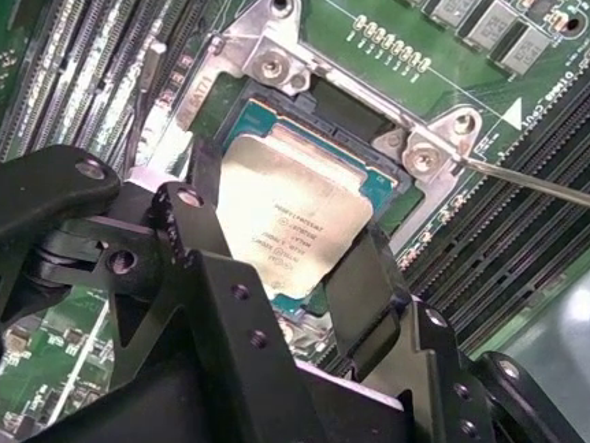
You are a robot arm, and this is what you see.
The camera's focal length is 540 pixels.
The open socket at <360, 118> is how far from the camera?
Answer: ~14.5 cm
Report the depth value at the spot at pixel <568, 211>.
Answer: ~15.9 cm
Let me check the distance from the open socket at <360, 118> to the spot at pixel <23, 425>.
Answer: ~17.2 cm
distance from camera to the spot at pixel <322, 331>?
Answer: ~17.7 cm
